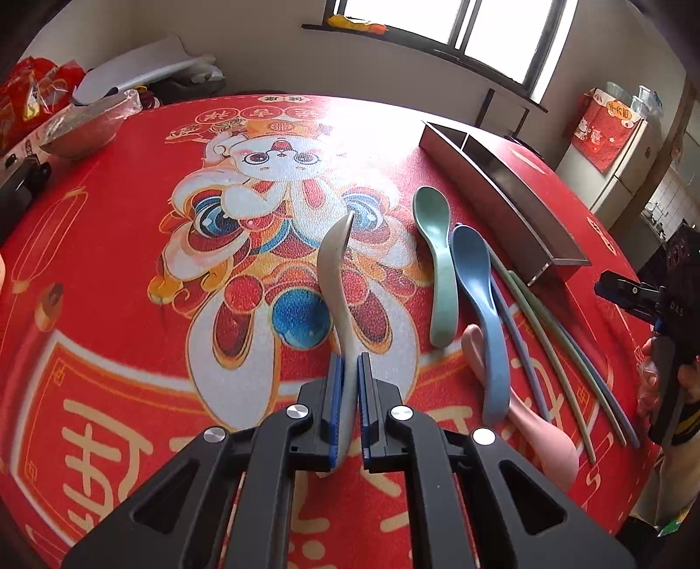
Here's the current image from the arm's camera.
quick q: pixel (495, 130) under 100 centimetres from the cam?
No.
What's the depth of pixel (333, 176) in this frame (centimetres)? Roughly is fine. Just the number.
25
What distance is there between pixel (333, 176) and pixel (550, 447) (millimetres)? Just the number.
281
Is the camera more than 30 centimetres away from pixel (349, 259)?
No.
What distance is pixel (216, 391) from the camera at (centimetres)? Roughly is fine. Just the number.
12
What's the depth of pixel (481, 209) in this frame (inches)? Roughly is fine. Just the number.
10
